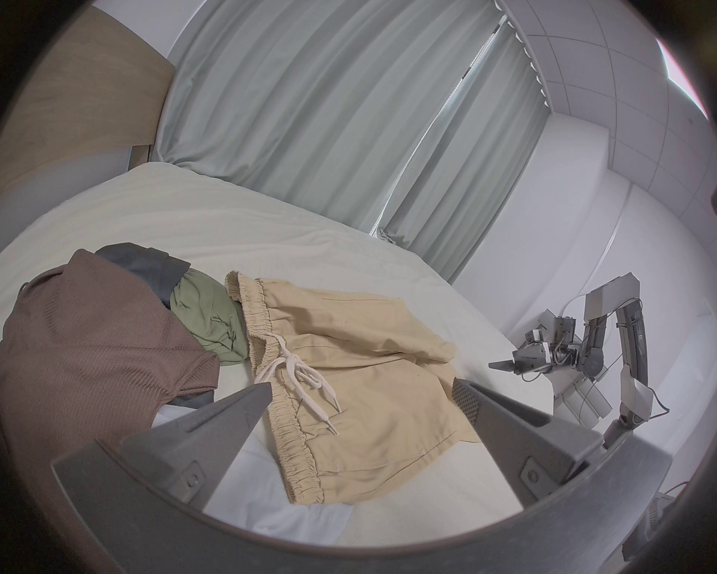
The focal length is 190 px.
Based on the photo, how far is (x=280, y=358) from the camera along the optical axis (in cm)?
20.1

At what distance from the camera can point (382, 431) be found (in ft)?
0.69

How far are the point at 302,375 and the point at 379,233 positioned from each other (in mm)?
1360

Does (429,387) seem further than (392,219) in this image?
No

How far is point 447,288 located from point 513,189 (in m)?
1.70

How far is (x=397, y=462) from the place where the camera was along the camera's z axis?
0.18 metres

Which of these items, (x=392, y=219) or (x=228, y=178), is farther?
(x=392, y=219)

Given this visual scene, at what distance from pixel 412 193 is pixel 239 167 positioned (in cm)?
114.7

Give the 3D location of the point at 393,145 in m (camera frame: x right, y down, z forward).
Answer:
(0.220, -0.892, 1.041)

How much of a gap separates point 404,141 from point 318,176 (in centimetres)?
60.3

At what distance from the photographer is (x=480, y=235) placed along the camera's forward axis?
1898 mm

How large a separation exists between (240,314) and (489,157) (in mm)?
2107

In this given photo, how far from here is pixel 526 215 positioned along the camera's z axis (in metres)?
1.62

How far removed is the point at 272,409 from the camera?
16.8 cm

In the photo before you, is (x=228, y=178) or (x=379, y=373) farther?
(x=228, y=178)

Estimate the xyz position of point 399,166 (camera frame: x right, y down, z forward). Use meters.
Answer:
(0.278, -0.806, 1.153)

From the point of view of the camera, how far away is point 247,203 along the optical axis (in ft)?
2.19

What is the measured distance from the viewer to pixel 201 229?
1.194 ft

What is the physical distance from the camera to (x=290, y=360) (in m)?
0.20

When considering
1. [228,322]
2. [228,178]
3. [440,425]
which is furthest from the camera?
[228,178]

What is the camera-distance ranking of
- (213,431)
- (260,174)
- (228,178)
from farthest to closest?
1. (260,174)
2. (228,178)
3. (213,431)

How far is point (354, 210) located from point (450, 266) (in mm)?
1313

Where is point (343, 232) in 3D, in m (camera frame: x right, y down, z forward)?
(-0.079, -0.301, 1.034)
